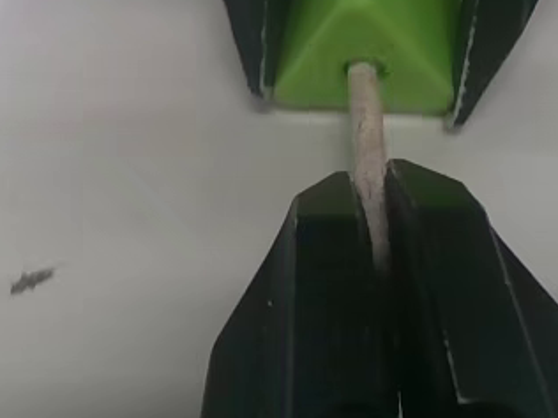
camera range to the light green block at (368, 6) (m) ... 0.101
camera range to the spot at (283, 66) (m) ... 0.114
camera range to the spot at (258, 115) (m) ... 0.124
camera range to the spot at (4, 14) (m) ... 0.139
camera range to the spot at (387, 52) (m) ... 0.106
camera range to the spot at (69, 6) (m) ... 0.138
